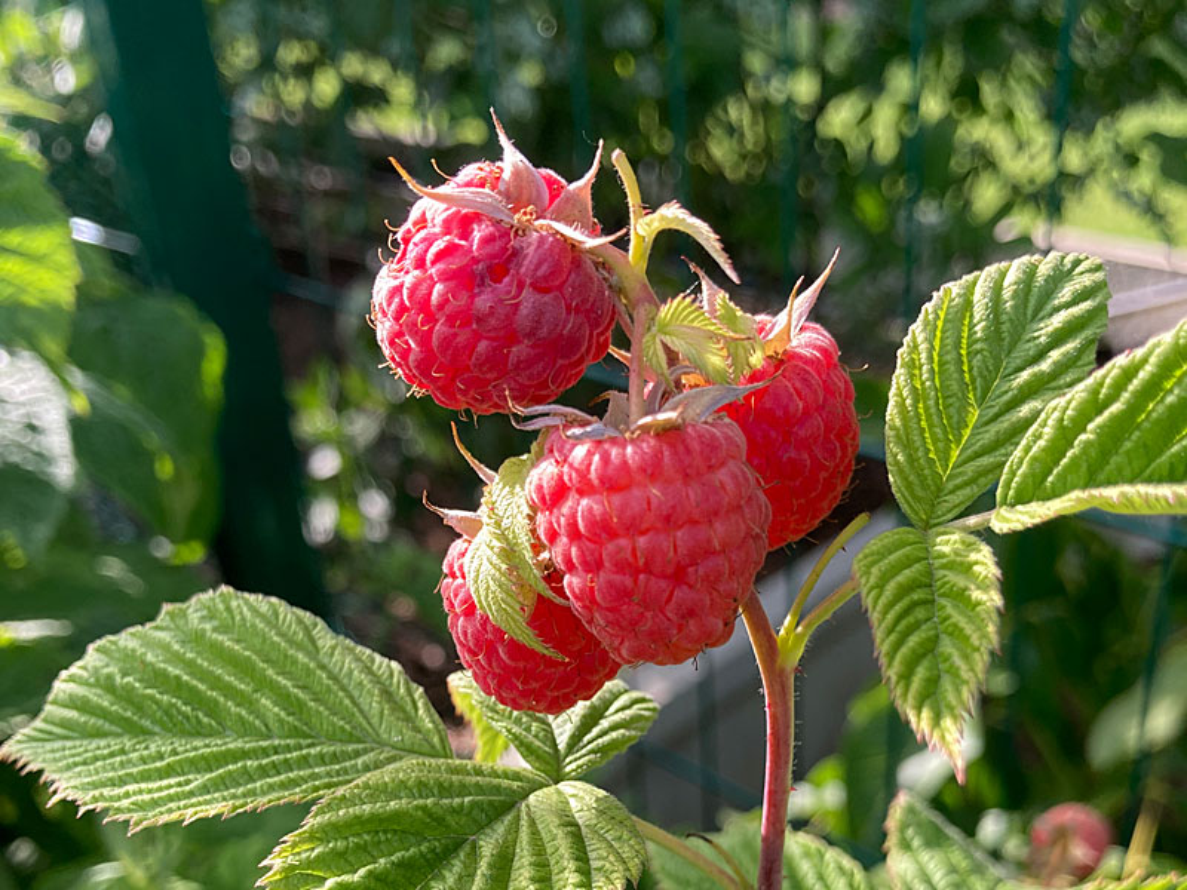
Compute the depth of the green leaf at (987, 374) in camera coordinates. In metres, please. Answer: roughly 0.157 metres
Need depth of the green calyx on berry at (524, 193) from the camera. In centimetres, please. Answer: roughly 14.4 centimetres
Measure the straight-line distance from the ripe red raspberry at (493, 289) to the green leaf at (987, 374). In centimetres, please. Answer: roughly 4.6 centimetres
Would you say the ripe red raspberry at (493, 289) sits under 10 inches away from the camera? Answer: yes
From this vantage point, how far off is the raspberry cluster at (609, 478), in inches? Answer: roughly 5.4 inches
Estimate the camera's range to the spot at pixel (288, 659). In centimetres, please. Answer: roughly 18.3 centimetres
